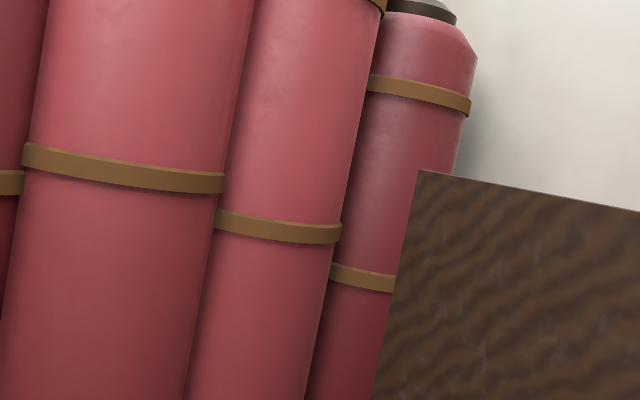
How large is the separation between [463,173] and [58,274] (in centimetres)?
108.2

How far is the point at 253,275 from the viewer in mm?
1216

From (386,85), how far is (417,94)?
74mm

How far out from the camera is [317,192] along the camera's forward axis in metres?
1.25

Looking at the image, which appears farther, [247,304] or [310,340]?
[310,340]

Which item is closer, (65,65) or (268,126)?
(65,65)

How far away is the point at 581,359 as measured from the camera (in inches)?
25.95

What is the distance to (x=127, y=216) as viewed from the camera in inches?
40.31

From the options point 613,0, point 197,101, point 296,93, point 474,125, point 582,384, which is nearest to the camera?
point 582,384

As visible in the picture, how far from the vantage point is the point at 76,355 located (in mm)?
1028

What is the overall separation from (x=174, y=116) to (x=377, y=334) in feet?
2.36

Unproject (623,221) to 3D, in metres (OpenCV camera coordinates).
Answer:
(0.328, 0.023, 0.637)

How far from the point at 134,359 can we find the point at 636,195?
104.9cm

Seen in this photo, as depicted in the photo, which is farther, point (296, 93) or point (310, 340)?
point (310, 340)

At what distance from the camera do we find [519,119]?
1.50m

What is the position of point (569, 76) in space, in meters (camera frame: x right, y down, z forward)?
(0.590, -0.292, 1.393)

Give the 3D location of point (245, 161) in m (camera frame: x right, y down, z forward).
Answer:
(-0.151, -0.078, 1.196)

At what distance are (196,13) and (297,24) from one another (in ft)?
0.74

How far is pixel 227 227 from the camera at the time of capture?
1.20m

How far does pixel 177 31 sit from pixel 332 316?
29.49 inches

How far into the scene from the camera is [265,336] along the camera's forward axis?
1.24 metres

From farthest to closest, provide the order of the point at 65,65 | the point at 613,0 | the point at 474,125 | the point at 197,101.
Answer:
the point at 474,125
the point at 613,0
the point at 197,101
the point at 65,65

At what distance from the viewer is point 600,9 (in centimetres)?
134.5
